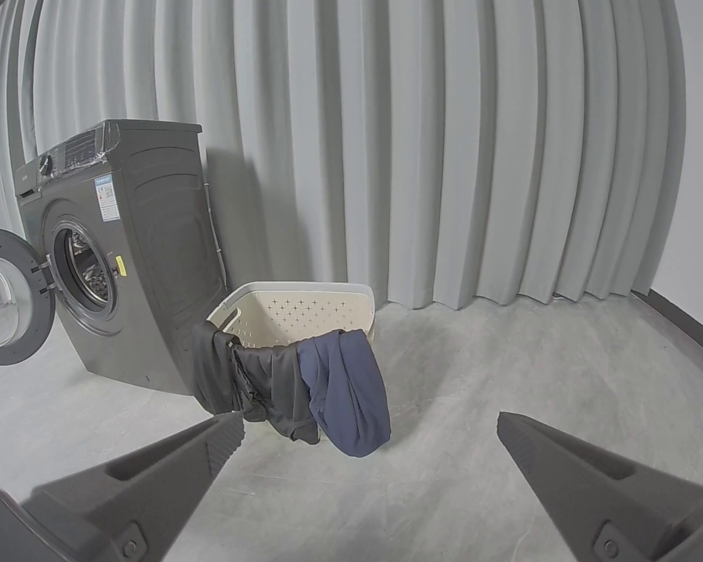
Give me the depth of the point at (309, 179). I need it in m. 1.021 m
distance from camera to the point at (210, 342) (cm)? 52.5 cm
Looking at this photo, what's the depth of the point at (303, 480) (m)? 0.563 m
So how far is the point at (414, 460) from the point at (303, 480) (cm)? 27.3 cm
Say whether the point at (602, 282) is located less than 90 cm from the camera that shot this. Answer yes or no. no
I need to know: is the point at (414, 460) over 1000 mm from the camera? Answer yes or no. no
